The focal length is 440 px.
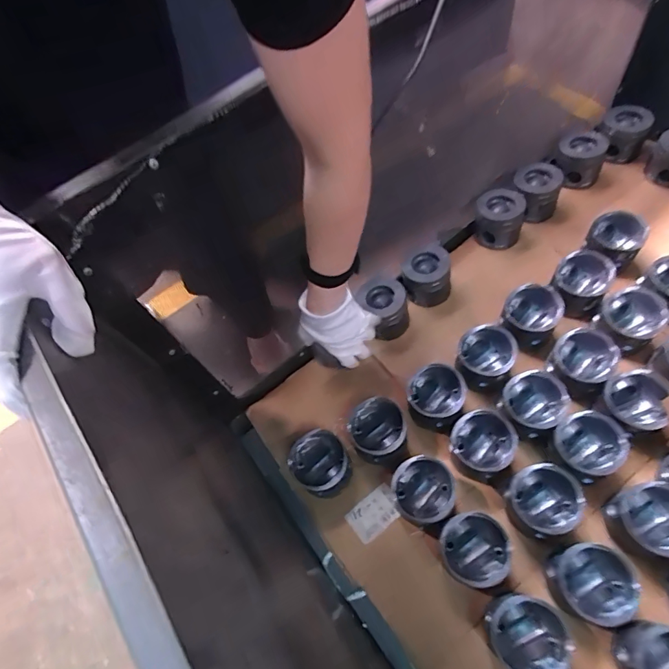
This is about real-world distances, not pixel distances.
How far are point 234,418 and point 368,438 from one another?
0.850 ft

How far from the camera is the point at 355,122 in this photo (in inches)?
13.88

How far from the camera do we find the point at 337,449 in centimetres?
68.2

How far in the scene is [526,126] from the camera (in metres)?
0.880

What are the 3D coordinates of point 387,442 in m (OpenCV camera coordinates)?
(0.078, 0.158, 0.644)

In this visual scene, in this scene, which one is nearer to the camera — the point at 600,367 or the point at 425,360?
the point at 600,367

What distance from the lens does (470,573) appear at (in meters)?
0.548

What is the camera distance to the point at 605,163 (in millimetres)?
860

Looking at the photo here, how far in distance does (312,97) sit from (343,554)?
0.584 m

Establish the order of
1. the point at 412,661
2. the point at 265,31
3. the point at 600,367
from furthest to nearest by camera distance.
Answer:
the point at 600,367
the point at 412,661
the point at 265,31

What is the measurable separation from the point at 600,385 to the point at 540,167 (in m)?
0.427

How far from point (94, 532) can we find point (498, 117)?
0.943 metres

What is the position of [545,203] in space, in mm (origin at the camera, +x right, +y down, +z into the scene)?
(407, -253, 851)

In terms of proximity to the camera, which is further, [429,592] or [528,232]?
[528,232]

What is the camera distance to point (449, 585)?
598 mm

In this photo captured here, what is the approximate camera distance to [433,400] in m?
0.691

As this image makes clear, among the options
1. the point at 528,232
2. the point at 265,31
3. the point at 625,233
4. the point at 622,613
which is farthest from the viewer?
the point at 528,232

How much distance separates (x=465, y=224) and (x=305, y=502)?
57.8 centimetres

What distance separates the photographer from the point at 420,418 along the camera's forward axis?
702 mm

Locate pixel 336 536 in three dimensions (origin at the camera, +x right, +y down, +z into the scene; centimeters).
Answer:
(0.3, 29.8, 64.8)

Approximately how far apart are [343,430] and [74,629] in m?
0.635

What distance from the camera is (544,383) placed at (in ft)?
2.120
